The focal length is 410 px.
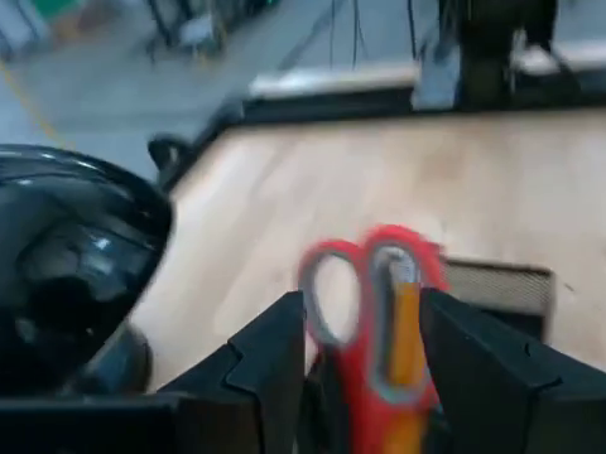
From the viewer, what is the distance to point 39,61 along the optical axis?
17.834 ft

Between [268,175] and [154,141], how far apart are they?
201mm

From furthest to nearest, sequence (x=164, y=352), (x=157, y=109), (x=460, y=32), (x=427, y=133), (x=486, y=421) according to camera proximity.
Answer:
(x=157, y=109) > (x=427, y=133) > (x=460, y=32) > (x=164, y=352) > (x=486, y=421)

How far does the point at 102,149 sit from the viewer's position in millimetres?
2876

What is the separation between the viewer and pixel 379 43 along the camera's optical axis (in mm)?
2666

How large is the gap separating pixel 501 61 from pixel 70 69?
214.01 inches

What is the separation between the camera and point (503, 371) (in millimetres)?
64

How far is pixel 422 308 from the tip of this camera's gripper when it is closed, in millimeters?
16

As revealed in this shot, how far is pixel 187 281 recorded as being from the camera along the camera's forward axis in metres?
0.39

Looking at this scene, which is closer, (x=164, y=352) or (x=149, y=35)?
(x=164, y=352)

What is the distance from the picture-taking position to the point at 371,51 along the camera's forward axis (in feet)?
8.54

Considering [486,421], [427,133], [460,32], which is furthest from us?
[427,133]

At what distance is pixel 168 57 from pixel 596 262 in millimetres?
4442

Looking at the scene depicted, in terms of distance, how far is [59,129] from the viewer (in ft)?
11.21

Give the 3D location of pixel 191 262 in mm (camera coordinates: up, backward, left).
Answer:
(-36, -413, 111)

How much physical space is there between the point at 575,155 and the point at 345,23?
3235mm

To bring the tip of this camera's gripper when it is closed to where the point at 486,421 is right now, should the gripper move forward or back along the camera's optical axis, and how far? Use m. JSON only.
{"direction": "back", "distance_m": 0.038}

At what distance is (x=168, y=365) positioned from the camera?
326 mm

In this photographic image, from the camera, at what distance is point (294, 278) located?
36.0cm

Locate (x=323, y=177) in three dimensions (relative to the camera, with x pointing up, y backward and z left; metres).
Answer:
(0.056, -0.464, -0.024)

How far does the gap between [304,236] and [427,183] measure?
0.13 metres

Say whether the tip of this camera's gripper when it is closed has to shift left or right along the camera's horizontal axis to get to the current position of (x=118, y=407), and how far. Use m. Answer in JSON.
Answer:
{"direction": "left", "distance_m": 0.031}

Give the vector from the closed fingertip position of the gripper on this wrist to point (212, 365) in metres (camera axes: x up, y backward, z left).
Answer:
(-0.002, 0.042, 0.030)

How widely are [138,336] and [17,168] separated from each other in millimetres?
209

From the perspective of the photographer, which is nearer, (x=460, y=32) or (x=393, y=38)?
(x=460, y=32)

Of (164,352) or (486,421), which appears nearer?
(486,421)

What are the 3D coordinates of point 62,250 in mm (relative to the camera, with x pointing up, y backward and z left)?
(-9, -167, 96)
